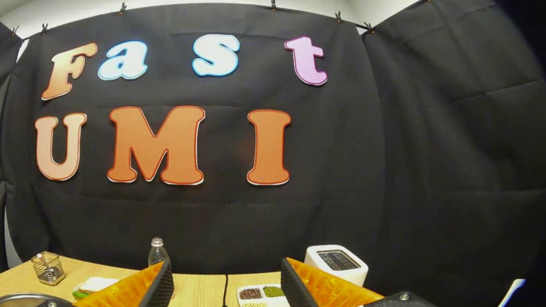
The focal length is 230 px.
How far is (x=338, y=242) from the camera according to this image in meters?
0.822

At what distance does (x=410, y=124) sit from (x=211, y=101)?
83.9cm

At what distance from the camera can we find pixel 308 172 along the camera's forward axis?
81.7 centimetres

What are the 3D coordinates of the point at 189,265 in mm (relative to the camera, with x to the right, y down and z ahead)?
(-271, 447, 662)

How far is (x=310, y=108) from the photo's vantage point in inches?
33.72

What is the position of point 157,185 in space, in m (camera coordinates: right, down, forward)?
(-0.378, 0.120, 0.670)

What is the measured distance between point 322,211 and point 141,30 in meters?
1.121

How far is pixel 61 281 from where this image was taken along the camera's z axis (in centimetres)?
34.8

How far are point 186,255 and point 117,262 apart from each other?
0.276 meters

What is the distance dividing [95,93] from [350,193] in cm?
108.9

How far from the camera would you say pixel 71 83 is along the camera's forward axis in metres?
0.602

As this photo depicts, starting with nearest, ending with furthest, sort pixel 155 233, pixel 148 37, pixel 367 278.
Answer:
pixel 155 233, pixel 148 37, pixel 367 278

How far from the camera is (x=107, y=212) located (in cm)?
60.4

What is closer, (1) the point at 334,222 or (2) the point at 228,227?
(2) the point at 228,227

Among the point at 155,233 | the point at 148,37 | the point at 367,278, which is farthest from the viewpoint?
the point at 367,278

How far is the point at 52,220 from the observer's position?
518 mm

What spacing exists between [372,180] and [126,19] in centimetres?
136.0

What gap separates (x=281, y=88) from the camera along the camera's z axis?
2.748 feet

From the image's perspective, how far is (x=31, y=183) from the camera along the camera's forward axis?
0.490 m

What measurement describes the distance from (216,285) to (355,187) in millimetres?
651

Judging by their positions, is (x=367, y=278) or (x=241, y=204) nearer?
(x=241, y=204)

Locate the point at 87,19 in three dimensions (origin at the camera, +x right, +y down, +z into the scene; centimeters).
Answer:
(-86.6, -82.2, 65.0)

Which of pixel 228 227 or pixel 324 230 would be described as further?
pixel 324 230
